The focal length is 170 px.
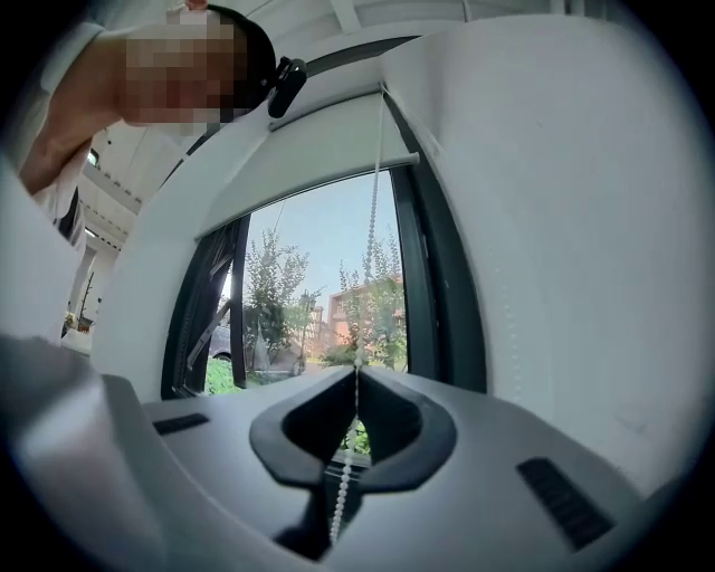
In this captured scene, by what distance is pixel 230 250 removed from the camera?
59.8 centimetres

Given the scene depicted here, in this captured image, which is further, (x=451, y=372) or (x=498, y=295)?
(x=451, y=372)

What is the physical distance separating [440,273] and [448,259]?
2.0 cm

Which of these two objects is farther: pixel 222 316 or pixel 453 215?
pixel 222 316

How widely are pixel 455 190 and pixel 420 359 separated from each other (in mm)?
234

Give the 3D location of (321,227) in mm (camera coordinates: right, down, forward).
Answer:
(-122, -186, 547)

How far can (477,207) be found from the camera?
0.479ft

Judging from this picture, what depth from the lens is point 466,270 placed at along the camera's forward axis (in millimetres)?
191

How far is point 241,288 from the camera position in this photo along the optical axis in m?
0.603

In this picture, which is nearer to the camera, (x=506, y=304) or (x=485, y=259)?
(x=506, y=304)

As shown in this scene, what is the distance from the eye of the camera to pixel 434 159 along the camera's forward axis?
25.9 cm

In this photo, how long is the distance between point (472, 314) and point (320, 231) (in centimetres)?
49.7

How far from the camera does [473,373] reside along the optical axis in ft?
0.480

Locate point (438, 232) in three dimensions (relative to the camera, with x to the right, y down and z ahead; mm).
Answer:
(117, -72, 225)

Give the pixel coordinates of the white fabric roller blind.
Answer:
[303, 146]

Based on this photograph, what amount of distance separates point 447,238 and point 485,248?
0.076 meters

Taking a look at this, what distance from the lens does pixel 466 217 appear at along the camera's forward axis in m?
0.182

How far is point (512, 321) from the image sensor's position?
0.106m

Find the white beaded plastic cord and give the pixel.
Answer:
(371, 225)
